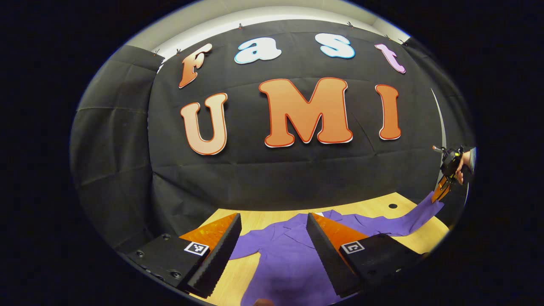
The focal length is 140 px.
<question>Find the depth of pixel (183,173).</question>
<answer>0.705 m</answer>
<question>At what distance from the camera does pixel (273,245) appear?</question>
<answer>0.439 m</answer>
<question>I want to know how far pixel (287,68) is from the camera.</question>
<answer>0.476 m</answer>
